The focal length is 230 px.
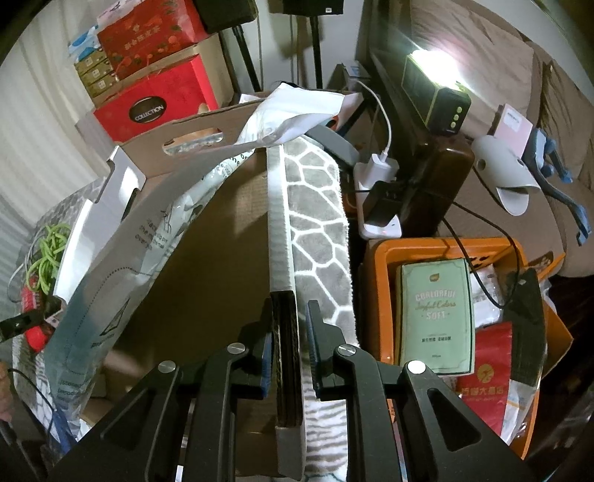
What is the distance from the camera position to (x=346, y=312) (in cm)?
15.3

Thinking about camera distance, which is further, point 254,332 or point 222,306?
point 222,306

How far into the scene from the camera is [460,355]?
0.503 feet

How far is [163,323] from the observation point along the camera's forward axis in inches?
5.69

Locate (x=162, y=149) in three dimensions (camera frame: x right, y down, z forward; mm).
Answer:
(-137, -103, 199)

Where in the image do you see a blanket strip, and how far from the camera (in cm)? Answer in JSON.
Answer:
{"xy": [319, 230], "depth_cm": 17.7}

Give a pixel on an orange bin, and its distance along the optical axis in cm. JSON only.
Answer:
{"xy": [378, 281], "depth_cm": 21.7}

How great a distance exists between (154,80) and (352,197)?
0.522 meters

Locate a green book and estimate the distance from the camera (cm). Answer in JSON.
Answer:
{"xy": [436, 315], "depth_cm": 18.3}

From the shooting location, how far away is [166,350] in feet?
0.440

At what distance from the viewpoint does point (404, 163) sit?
0.323 m

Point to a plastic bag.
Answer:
(97,303)

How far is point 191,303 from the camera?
0.150 metres

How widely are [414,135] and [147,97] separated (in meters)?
0.577

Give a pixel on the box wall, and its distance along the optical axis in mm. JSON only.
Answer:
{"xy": [286, 352], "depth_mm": 88}

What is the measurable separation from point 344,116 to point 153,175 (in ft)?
1.549

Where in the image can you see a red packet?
(486, 366)

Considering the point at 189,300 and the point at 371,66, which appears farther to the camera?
the point at 371,66

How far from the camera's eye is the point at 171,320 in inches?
5.71

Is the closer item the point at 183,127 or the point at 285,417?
the point at 285,417

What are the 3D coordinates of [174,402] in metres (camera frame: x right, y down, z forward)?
(-0.037, 0.050, 0.053)

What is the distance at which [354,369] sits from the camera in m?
0.066

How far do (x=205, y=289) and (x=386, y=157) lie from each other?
33.8cm
